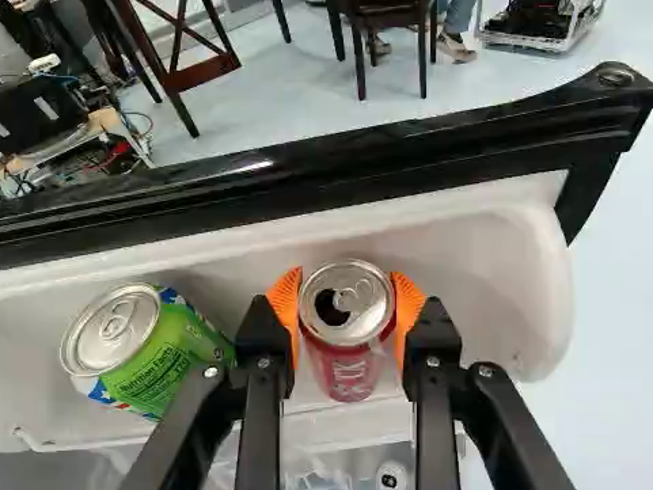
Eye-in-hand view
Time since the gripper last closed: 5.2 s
### Estimate how far from the lens the fridge door @ (243, 187) is. Use centimetres.
16.3 centimeters.

### From the camera's point of view, is the spot at pixel (350, 409) or the red can @ (348, 368) farther away?
The spot at pixel (350, 409).

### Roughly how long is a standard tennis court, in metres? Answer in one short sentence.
A standard tennis court is about 23.8 metres long.

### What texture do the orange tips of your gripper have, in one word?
Ridged

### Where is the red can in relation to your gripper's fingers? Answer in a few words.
Between the two orange fingertips

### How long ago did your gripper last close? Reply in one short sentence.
My gripper last closed 5.2 s ago.

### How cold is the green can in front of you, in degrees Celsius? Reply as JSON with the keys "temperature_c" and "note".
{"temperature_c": null, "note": "I can't tell the temperature from a photo."}

### From the camera's point of view, how much farther is the spot at pixel (640, 406) than the spot at pixel (38, 325), in centimetres?
44.6 centimeters.

